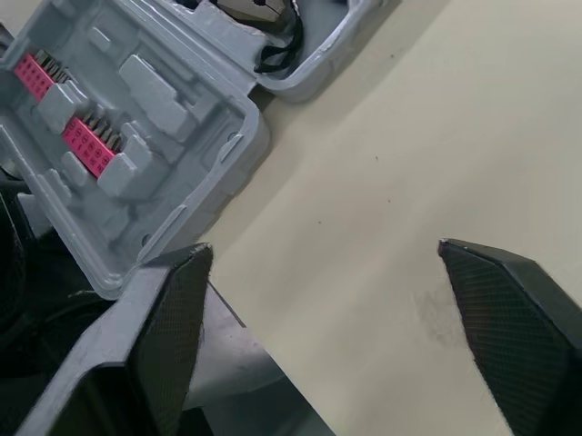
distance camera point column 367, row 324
14.7 cm.

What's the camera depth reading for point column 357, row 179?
16.0 cm.

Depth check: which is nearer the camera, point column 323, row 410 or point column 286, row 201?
Point column 323, row 410.

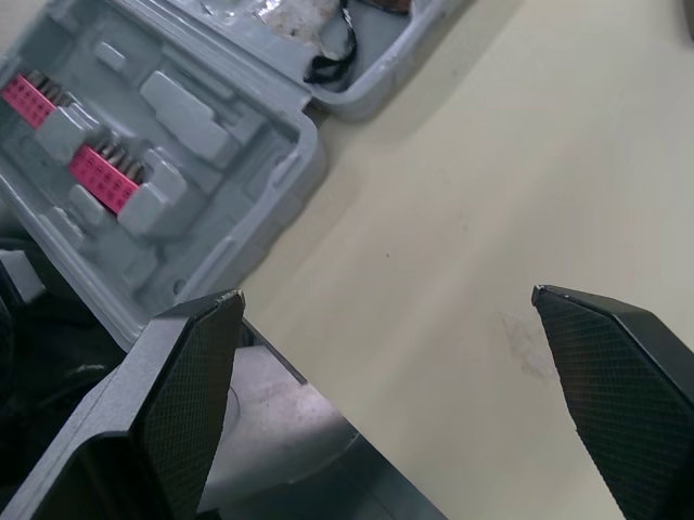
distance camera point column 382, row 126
18.4 cm.

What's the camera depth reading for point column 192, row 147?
19.0 cm.

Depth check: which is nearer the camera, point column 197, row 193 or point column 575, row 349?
Point column 575, row 349.

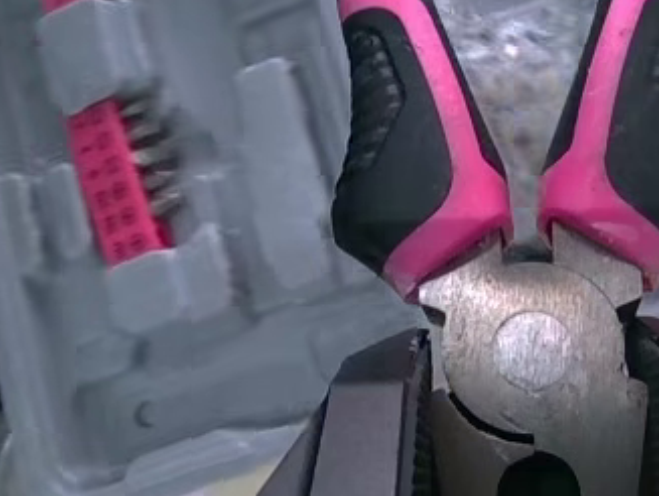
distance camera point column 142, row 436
22.2 cm.

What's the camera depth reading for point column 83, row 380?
23.1 cm.

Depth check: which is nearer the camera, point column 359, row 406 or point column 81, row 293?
Point column 359, row 406.

